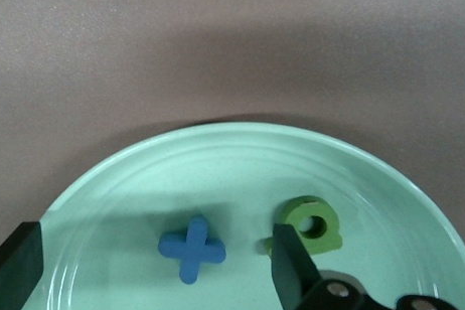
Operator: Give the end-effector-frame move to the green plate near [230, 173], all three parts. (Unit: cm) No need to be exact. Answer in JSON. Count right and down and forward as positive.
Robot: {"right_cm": 3, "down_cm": -3, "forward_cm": 1}
